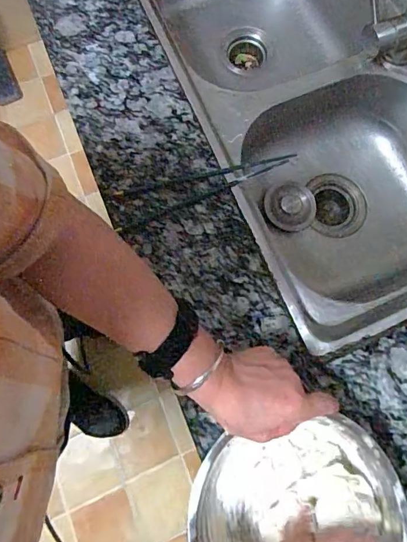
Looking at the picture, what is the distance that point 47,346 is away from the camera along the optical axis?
1.026 ft

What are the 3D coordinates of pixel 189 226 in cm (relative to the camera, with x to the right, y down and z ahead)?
(-1.8, -6.1, 54.5)

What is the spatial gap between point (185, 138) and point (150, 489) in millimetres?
1014

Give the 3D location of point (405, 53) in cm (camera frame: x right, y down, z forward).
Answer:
(30.3, -32.7, 59.7)

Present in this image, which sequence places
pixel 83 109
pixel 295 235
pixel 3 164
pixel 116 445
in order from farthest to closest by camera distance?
pixel 116 445
pixel 295 235
pixel 83 109
pixel 3 164

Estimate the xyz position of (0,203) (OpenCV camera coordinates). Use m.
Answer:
(-0.126, -0.044, 0.263)

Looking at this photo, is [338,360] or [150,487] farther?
[150,487]

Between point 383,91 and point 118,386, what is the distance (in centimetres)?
98.4

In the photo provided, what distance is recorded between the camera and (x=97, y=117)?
0.568 m

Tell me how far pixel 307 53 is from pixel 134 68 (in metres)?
0.453

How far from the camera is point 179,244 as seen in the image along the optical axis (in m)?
0.541

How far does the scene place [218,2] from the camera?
815 millimetres

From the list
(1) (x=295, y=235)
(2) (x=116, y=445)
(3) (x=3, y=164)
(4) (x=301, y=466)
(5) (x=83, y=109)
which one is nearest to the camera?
(3) (x=3, y=164)

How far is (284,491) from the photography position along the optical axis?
50.5 centimetres

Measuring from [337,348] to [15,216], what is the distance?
0.393 metres

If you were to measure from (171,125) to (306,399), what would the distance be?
368 millimetres

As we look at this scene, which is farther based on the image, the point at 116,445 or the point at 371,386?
the point at 116,445

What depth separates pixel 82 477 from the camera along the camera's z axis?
124.4cm

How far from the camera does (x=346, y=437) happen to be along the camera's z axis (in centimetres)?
48.0

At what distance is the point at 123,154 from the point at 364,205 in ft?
1.378

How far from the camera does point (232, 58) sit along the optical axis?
848mm

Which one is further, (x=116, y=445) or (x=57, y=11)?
(x=116, y=445)

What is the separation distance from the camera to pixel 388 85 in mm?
643
